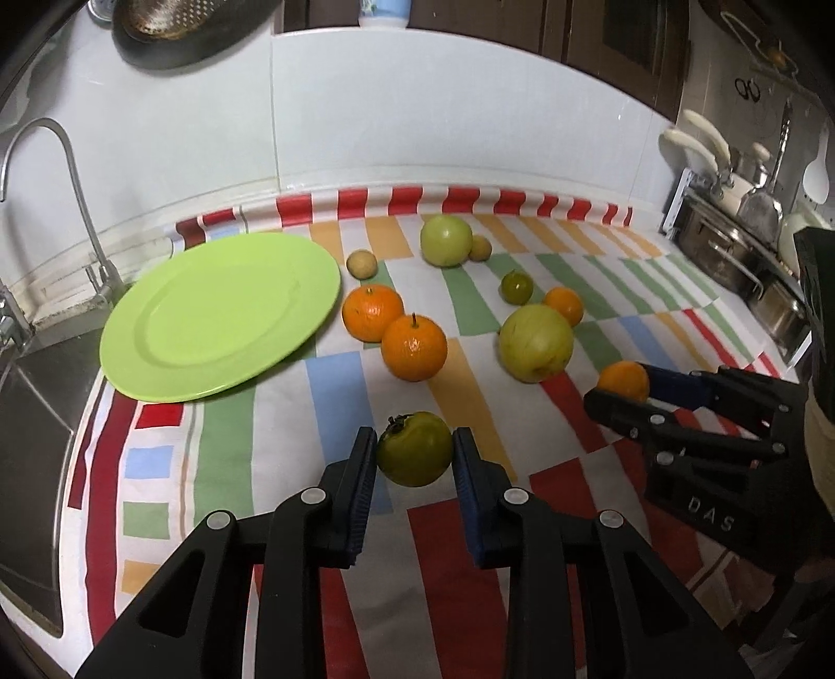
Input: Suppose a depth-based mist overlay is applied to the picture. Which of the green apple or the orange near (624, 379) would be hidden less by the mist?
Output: the orange
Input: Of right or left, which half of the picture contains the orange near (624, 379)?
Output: right
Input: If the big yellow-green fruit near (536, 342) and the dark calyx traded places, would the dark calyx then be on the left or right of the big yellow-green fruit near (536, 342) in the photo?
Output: right
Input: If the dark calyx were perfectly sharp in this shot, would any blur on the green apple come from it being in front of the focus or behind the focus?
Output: behind the focus
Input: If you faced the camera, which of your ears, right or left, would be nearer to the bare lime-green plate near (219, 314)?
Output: right
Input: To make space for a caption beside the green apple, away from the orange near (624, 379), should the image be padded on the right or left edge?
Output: left
